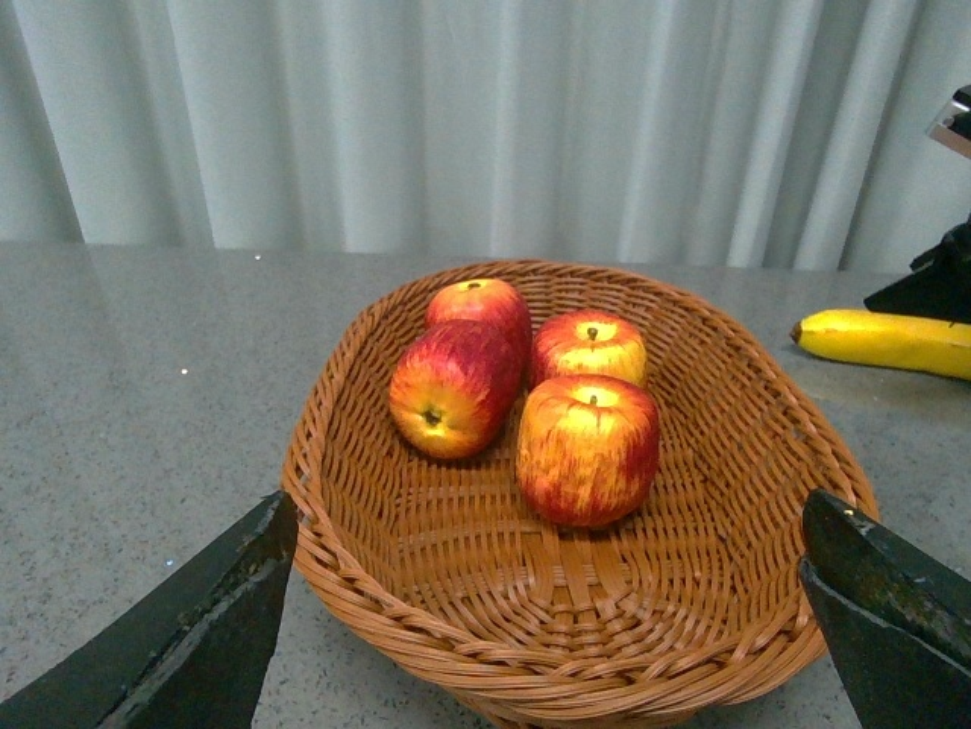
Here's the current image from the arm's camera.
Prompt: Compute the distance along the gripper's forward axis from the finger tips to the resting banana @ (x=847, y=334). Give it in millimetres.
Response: The approach-axis offset between the TCP and the resting banana @ (x=847, y=334) is 327 millimetres.

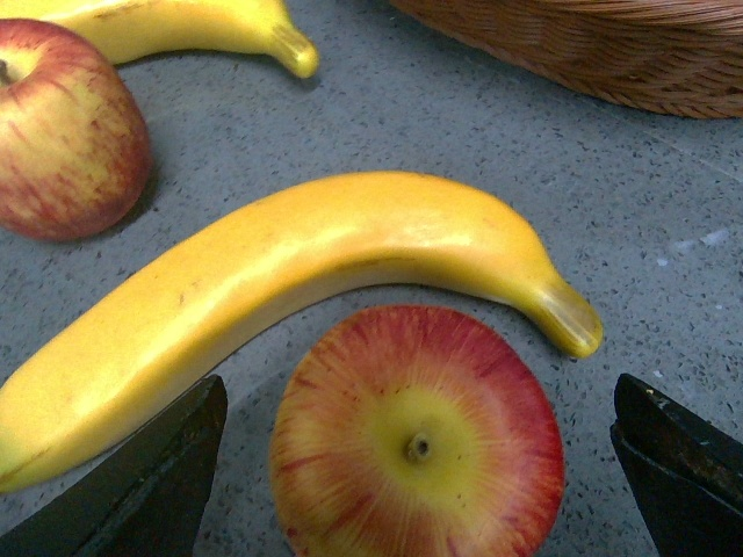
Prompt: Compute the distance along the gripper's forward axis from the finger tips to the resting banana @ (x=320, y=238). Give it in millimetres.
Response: The approach-axis offset between the TCP and the resting banana @ (x=320, y=238) is 55 millimetres.

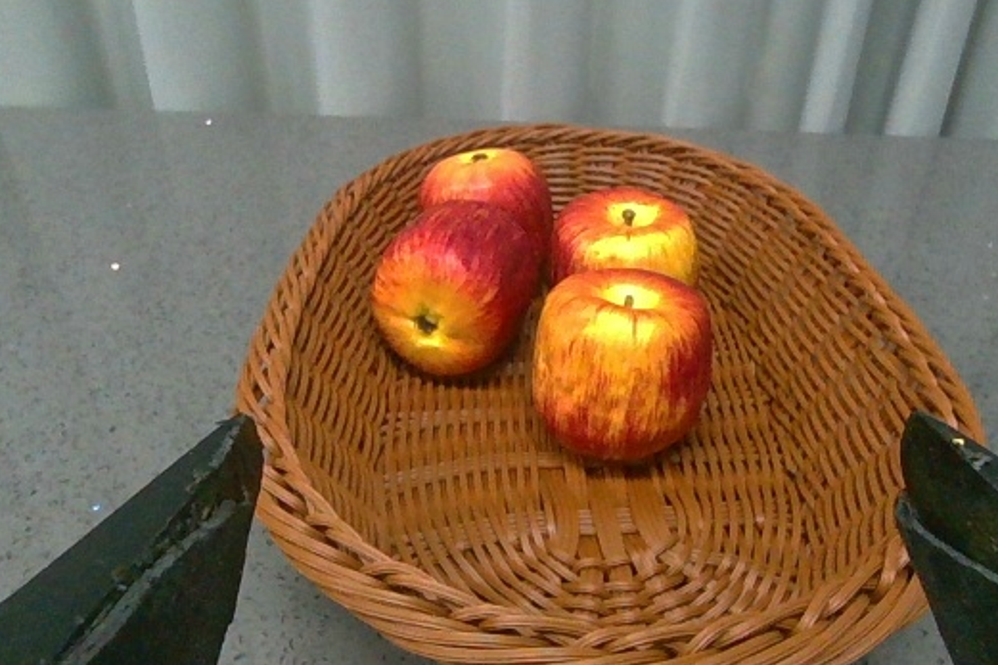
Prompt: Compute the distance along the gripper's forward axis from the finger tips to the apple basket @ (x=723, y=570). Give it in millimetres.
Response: The approach-axis offset between the TCP and the apple basket @ (x=723, y=570) is 87 millimetres.

